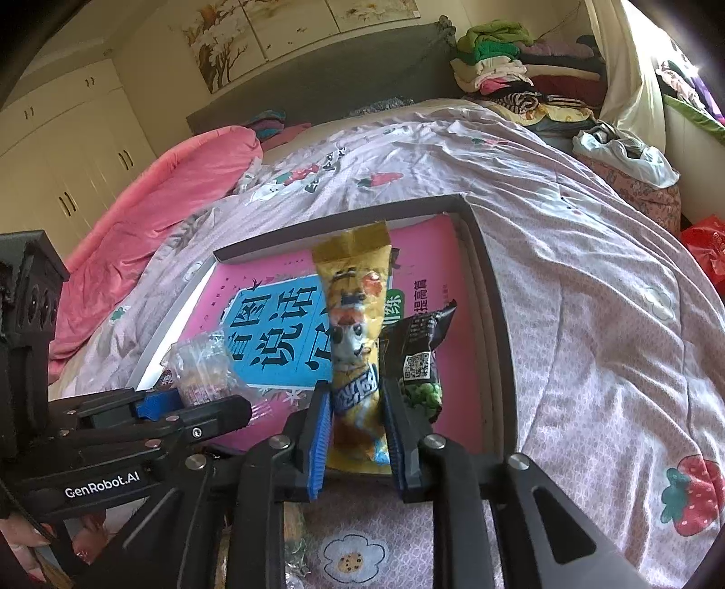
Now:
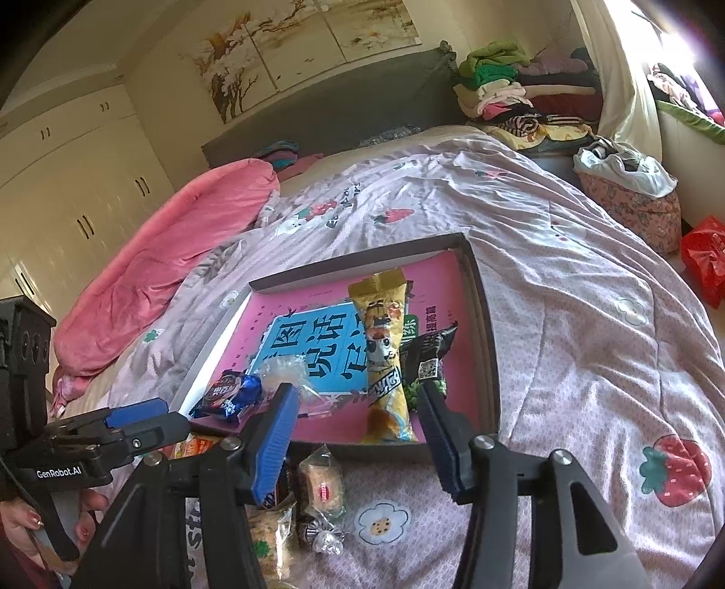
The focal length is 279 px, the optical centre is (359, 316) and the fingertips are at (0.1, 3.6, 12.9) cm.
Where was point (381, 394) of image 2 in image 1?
[350, 403]
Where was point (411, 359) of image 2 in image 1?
[394, 350]
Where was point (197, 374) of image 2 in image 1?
[151, 356]
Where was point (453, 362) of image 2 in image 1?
[450, 356]
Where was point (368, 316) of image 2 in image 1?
[333, 290]
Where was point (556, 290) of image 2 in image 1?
[574, 268]
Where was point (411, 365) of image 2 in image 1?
[394, 360]
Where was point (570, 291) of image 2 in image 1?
[590, 271]
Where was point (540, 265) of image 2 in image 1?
[552, 239]
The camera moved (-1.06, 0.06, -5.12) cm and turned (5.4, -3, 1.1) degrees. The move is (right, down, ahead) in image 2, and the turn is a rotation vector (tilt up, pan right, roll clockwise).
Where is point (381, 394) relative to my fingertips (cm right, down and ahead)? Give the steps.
Same point in image 1: (350, 403)
Lens distortion: small
Without the rotation = (350, 403) rotated by (-5.4, 3, -1.1) degrees = (367, 433)
Parallax in y = 433 - 394 = 39 px
Pixels from centre = 433 - 316 = 117 px
Depth = (focal length * move down - pixels from centre * move ahead) / parallax = (279 * 0.06 - 117 * (-5.12)) / 39 = (16.74 - (-599.04)) / 39 = 615.78 / 39 = 15.8 cm
Right of the camera = (x - centre x) * depth / focal length = (381 - 359) * 15.8 / 279 = 1.2 cm
Down from the camera = (y - centre y) * depth / focal length = (394 - 316) * 15.8 / 279 = 4.4 cm
Offset = (right, down, depth) - fingertips = (1.2, 4.4, 15.8) - (0.1, 3.6, 12.9) = (1.1, 0.8, 2.9) cm
Between the fingers? no
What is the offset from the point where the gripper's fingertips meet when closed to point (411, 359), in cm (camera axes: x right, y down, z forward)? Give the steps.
Same point in image 1: (394, 350)
Lens distortion: small
Without the rotation = (394, 350) rotated by (-5.4, 3, -1.1) degrees = (411, 377)
Parallax in y = 377 - 359 = 18 px
Pixels from centre = 377 - 316 = 61 px
Depth = (focal length * move down - pixels from centre * move ahead) / parallax = (279 * 0.06 - 61 * (-5.12)) / 18 = (16.74 - (-312.32)) / 18 = 329.06 / 18 = 18.3 cm
Right of the camera = (x - centre x) * depth / focal length = (411 - 359) * 18.3 / 279 = 3.4 cm
Down from the camera = (y - centre y) * depth / focal length = (359 - 316) * 18.3 / 279 = 2.8 cm
Offset = (right, down, depth) - fingertips = (3.4, 2.8, 18.3) - (0.1, 3.6, 12.9) = (3.3, -0.8, 5.4) cm
Between the fingers? no
